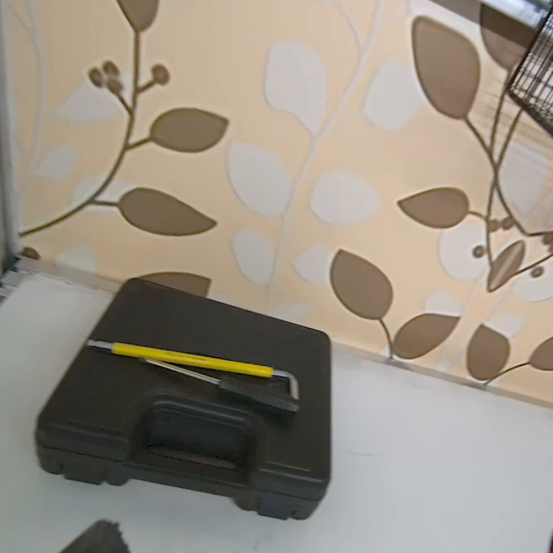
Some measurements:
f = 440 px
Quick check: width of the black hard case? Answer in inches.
Around 8.9 inches across.
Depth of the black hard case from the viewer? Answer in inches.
I'd estimate 14.6 inches.
